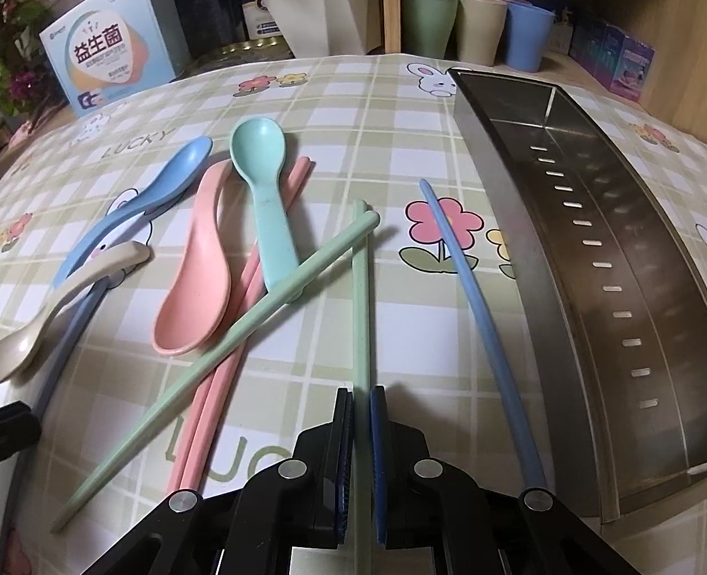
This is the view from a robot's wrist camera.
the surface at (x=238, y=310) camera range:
148 millimetres
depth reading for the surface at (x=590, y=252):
162 millimetres
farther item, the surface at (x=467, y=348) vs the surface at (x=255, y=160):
the surface at (x=255, y=160)
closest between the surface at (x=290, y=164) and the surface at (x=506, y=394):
the surface at (x=506, y=394)
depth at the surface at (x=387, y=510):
66 millimetres
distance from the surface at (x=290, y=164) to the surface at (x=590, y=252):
189 millimetres
